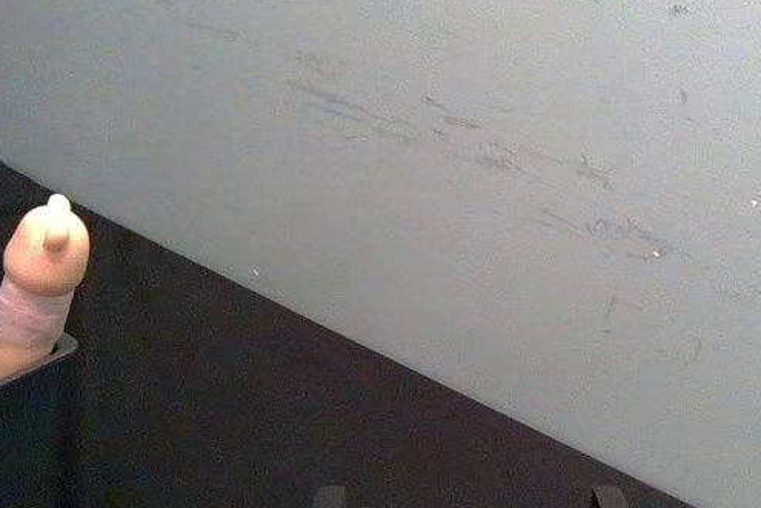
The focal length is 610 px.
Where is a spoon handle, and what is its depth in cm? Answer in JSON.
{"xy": [37, 291], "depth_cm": 14.6}
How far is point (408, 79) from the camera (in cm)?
39.3
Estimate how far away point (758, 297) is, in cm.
37.9
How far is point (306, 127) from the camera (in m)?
0.42
